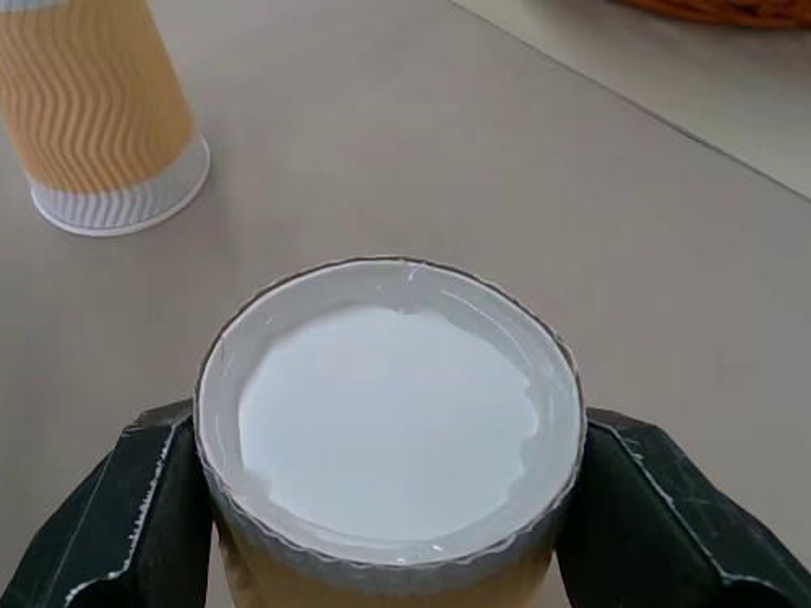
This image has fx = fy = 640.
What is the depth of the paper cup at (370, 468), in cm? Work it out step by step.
True span ≈ 4.8 cm
Edges: (195, 413), (557, 527)
Span in the image = √((557 - 195)² + (527 - 413)²) = 380 px
Depth = focal length · true span / span in the image = 640 · 4.8 / 380 = 8.1 cm
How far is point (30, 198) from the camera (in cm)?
25.4
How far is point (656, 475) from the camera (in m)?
0.07
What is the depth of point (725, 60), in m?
0.28
